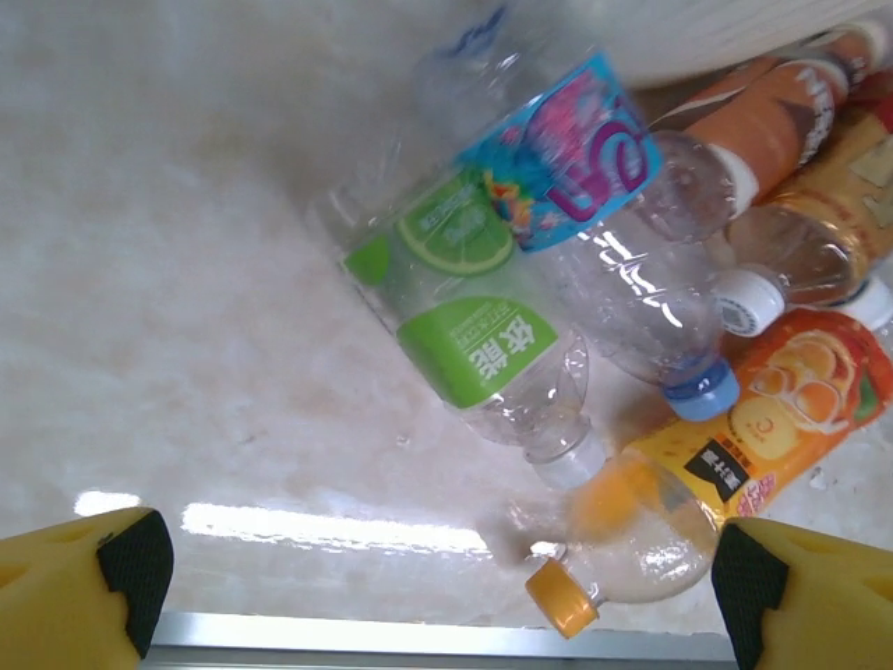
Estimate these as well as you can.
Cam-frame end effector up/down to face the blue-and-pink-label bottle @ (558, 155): up
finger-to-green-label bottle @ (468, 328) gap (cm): 11.0
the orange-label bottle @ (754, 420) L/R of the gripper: right
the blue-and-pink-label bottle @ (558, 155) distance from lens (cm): 18.8
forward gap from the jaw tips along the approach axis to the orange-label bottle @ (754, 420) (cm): 13.8
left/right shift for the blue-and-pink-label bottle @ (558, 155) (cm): 4.0 to the right
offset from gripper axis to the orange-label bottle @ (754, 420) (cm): 14.2 to the right; 6.9 down
